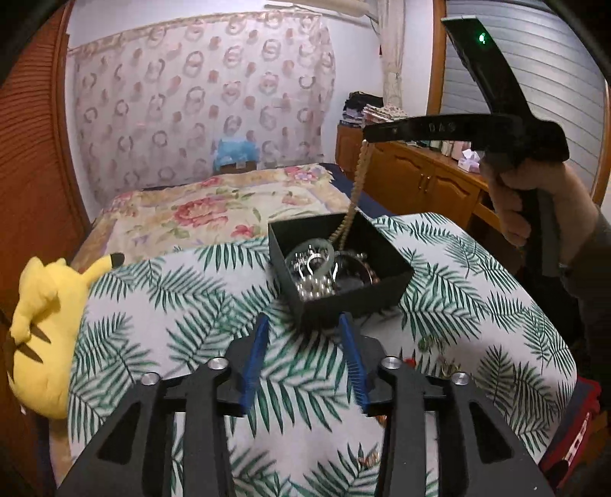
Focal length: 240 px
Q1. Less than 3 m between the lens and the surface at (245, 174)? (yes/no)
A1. Yes.

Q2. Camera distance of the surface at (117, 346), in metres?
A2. 0.188 m.

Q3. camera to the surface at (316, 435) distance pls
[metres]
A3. 0.154 m.

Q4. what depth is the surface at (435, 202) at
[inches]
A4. 50.4 in.

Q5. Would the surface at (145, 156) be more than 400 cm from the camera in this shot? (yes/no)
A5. No.

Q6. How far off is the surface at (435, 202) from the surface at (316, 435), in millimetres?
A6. 1472 mm.

